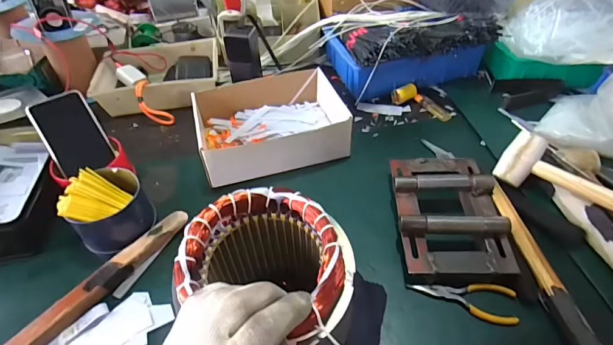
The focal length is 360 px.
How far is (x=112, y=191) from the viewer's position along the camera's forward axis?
1.670 ft

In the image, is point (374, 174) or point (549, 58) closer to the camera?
point (374, 174)

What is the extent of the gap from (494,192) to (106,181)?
21.76 inches

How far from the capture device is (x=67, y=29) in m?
0.718

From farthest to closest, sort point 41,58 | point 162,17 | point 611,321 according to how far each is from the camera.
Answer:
point 162,17
point 41,58
point 611,321

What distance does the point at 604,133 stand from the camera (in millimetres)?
551

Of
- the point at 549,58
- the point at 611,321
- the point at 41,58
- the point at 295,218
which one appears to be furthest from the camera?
the point at 41,58

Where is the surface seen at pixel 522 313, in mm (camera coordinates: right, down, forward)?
(255, 167, 426)

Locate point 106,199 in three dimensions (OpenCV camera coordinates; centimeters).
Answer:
(-27.7, 3.7, 49.9)

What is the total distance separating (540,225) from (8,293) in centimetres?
72.0

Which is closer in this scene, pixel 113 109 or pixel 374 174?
pixel 374 174

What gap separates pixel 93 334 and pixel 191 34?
2.391ft

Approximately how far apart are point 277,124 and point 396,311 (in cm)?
37.8

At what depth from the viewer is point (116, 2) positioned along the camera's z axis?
1.070 m

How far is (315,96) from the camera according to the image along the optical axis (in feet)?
2.357

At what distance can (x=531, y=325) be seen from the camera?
417 millimetres

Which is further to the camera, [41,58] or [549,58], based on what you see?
[41,58]

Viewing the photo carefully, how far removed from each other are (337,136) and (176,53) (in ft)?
1.537

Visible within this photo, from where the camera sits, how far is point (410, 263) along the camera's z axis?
446 mm

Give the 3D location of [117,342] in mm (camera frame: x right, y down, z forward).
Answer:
(-215, 193, 409)

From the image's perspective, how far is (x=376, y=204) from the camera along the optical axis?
0.552m

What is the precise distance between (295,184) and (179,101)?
32.1 cm

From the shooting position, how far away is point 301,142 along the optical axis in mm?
566
